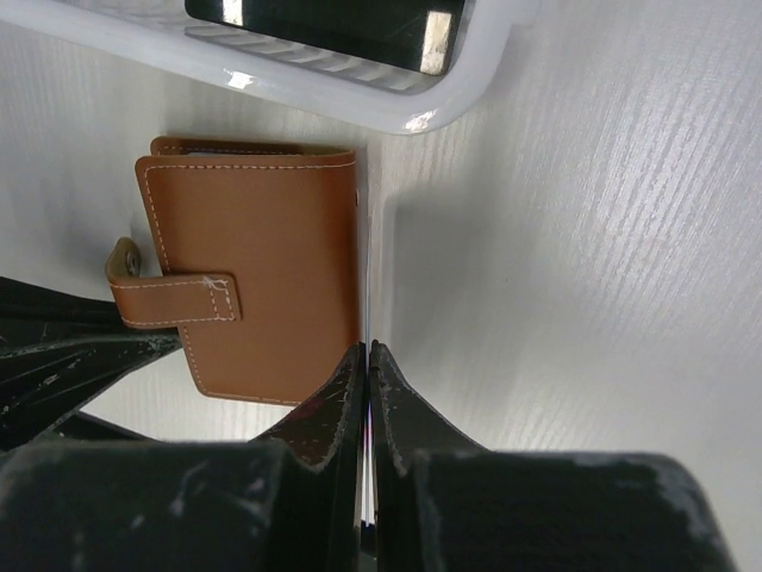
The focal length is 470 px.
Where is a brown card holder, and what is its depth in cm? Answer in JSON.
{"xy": [253, 221], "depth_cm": 15.6}
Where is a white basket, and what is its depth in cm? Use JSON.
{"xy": [348, 88], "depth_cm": 11.0}
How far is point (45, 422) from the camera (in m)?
0.188
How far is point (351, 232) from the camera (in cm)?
15.9
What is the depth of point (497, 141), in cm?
14.3
